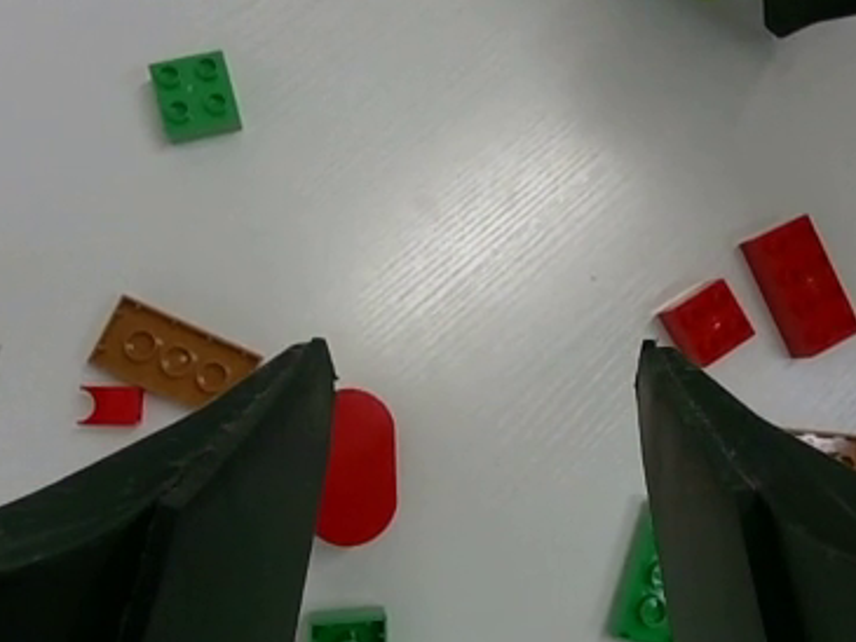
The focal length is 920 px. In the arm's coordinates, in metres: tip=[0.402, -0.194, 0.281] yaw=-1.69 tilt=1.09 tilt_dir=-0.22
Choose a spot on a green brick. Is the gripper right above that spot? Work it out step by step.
Green brick: at (350, 638)
Going straight down, the gripper lands at: (394, 414)
Offset right in the image ≈ -0.015 m
Offset up in the image ≈ -0.089 m
Image right, in the arm's axes = (cos(yaw), sin(yaw)) = (cos(-1.69), sin(-1.69)) = (-0.119, -0.993)
Image up, in the arm's axes = (-sin(yaw), cos(yaw)) = (0.993, -0.119)
Move = offset right * image right + offset up * image up = -0.015 * (-0.119, -0.993) + (-0.089) * (0.993, -0.119) = (-0.087, 0.025) m
Goal = tip + move = (0.402, -0.194) + (-0.087, 0.025) = (0.315, -0.169) m
Distance to move = sqrt((-0.087)^2 + 0.025^2) = 0.091 m
Lined up (within 0.02 m)? 0.091 >= 0.02, so no
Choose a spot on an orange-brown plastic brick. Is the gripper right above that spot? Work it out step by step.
Orange-brown plastic brick: at (151, 350)
Going straight down, the gripper lands at: (394, 414)
Offset right in the image ≈ -0.101 m
Offset up in the image ≈ 0.027 m
Image right, in the arm's axes = (cos(yaw), sin(yaw)) = (cos(-1.69), sin(-1.69)) = (-0.119, -0.993)
Image up, in the arm's axes = (-sin(yaw), cos(yaw)) = (0.993, -0.119)
Move = offset right * image right + offset up * image up = -0.101 * (-0.119, -0.993) + 0.027 * (0.993, -0.119) = (0.039, 0.097) m
Goal = tip + move = (0.402, -0.194) + (0.039, 0.097) = (0.441, -0.097) m
Distance to move = sqrt(0.039^2 + 0.097^2) = 0.105 m
Lined up (within 0.02 m)? 0.105 >= 0.02, so no
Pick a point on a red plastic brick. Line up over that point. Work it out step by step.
Red plastic brick: at (803, 291)
Going straight down, the gripper lands at: (394, 414)
Offset right in the image ≈ 0.194 m
Offset up in the image ≈ 0.059 m
Image right, in the arm's axes = (cos(yaw), sin(yaw)) = (cos(-1.69), sin(-1.69)) = (-0.119, -0.993)
Image up, in the arm's axes = (-sin(yaw), cos(yaw)) = (0.993, -0.119)
Move = offset right * image right + offset up * image up = 0.194 * (-0.119, -0.993) + 0.059 * (0.993, -0.119) = (0.036, -0.200) m
Goal = tip + move = (0.402, -0.194) + (0.036, -0.200) = (0.438, -0.394) m
Distance to move = sqrt(0.036^2 + (-0.200)^2) = 0.203 m
Already lined up (within 0.02 m)? 0.203 >= 0.02, so no
